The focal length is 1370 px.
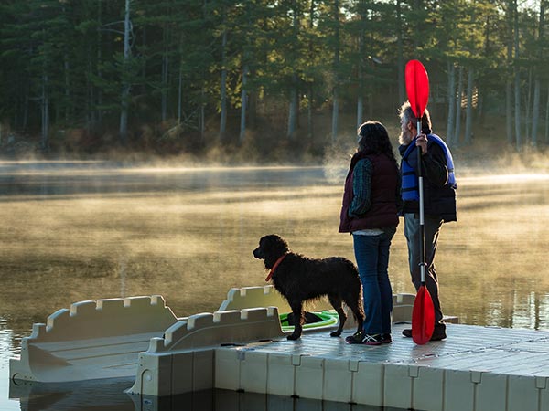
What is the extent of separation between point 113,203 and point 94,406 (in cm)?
2589

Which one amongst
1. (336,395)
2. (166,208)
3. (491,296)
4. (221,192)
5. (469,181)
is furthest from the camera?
(469,181)

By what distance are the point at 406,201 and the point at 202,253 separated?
10889mm

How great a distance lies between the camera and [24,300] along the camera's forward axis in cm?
1518

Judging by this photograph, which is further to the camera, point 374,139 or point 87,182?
point 87,182

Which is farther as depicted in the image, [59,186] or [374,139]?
[59,186]

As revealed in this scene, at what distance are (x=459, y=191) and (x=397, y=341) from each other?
34.1 m

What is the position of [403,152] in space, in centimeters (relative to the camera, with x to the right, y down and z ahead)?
(103, -43, 1091)

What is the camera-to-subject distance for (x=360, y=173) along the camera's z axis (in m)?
10.5

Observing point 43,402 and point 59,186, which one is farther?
point 59,186

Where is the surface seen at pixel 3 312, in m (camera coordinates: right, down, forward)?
(-2.79, 1.10, 14.09)

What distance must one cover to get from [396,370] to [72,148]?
7190 centimetres

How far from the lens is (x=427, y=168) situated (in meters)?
10.7

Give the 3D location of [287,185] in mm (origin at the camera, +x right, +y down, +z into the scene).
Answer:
(465, -690, 48125)

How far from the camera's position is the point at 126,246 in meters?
22.7

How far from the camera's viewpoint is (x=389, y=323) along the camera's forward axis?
35.3 ft

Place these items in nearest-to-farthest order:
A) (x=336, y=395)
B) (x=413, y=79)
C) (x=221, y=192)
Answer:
(x=336, y=395) → (x=413, y=79) → (x=221, y=192)

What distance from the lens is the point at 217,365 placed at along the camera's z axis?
10086 millimetres

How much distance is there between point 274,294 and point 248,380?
9.34ft

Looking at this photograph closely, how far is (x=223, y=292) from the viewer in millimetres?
16344

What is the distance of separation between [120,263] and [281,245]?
9.50 metres

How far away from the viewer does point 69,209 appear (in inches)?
1260

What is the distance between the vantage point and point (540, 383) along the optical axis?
8.68 m
